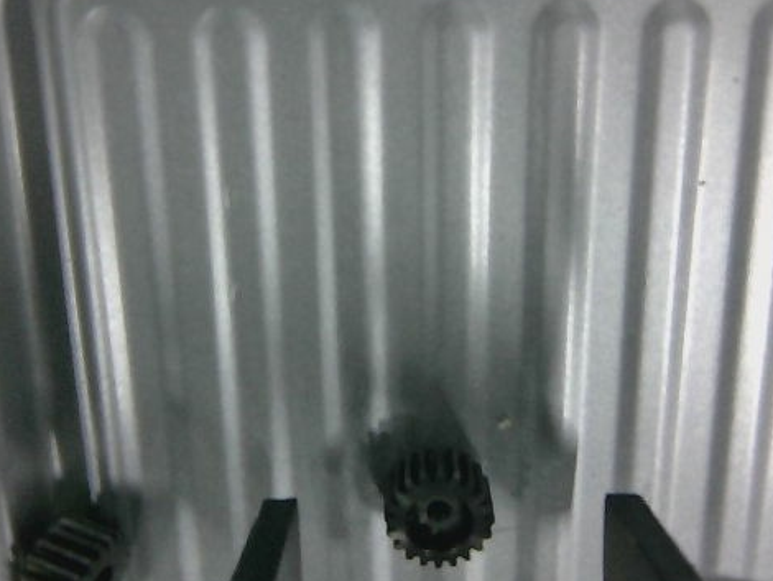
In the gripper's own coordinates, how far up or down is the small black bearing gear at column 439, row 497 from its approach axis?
1.1 cm up
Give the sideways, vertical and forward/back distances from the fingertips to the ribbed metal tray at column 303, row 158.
2.9 cm to the left, 7.8 cm up, 0.8 cm back
